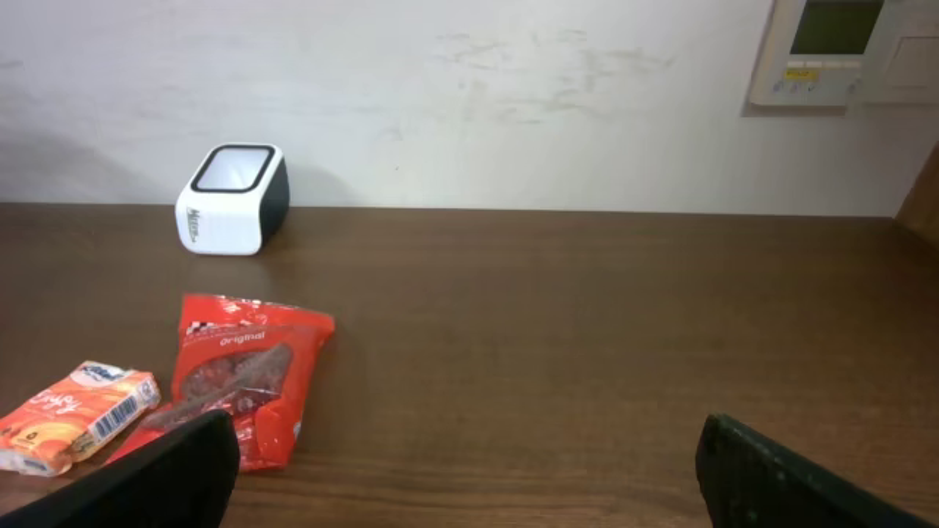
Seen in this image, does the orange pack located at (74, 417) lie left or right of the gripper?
left
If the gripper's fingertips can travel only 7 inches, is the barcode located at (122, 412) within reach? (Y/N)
N
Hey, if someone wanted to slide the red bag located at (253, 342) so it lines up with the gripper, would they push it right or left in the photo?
right
